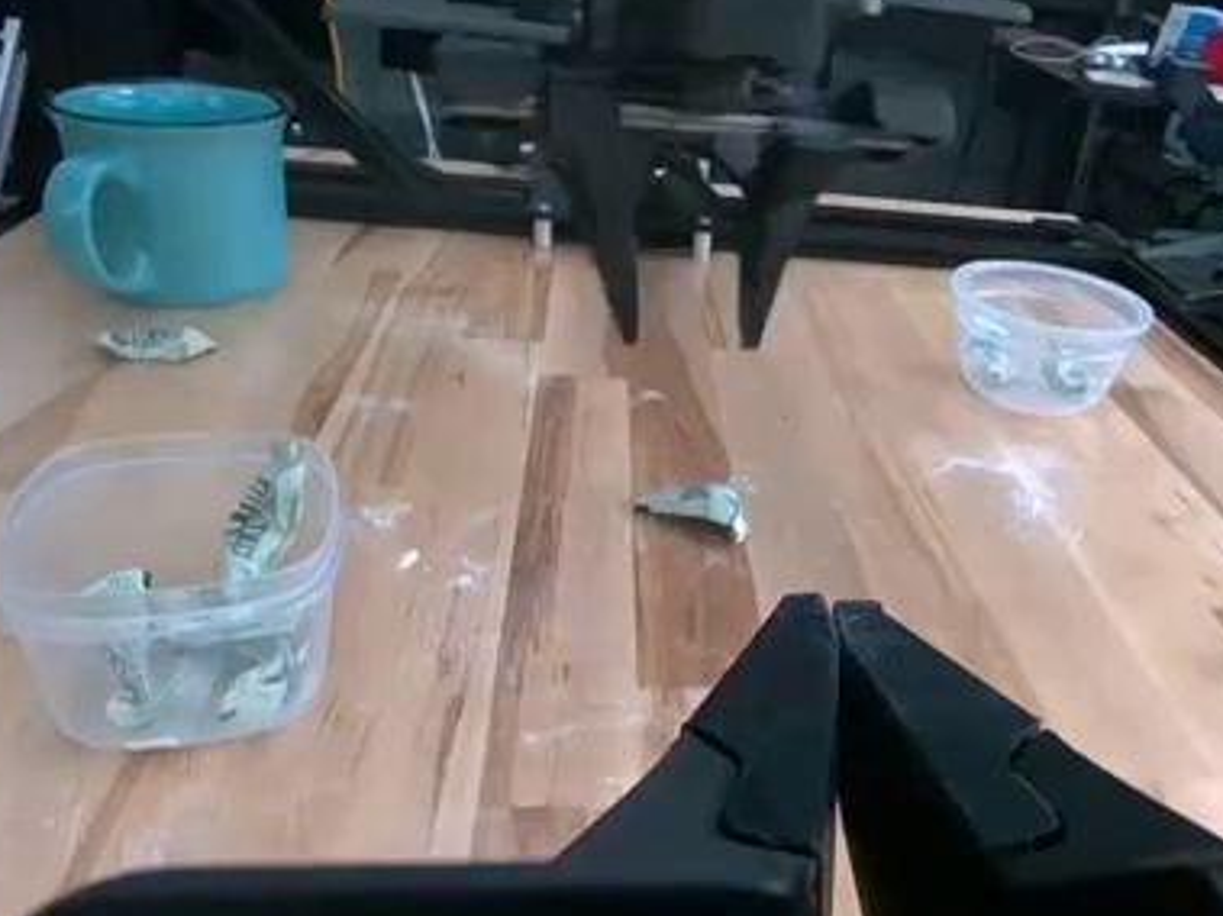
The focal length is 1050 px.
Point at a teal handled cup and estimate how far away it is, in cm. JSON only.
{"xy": [162, 191], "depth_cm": 50.6}
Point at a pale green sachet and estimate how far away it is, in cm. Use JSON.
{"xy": [150, 343], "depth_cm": 49.5}
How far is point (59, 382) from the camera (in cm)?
46.1
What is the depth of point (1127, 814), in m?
0.063
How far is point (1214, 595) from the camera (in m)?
0.416
